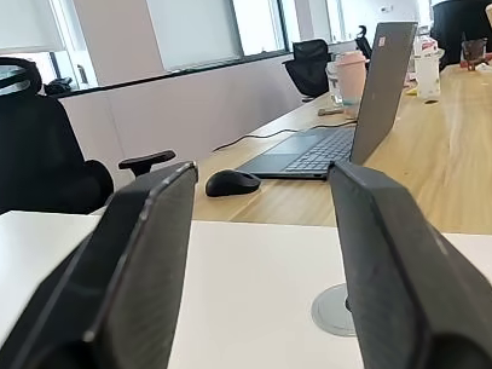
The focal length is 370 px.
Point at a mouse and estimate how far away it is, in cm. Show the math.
Location: (227, 183)
Edges: (206, 185), (260, 179)
Span in the image = sqrt((260 - 206)^2 + (185 - 179)^2) = 54 px
True span ≈ 9.2 cm
Distance from the camera = focal length * true span / span in the image = 370 * 9.2 / 54 = 63.0 cm
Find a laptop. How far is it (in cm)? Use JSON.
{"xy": [305, 156], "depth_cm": 72.1}
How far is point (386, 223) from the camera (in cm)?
6.6
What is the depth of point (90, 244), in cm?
6.3
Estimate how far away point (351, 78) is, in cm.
99.5
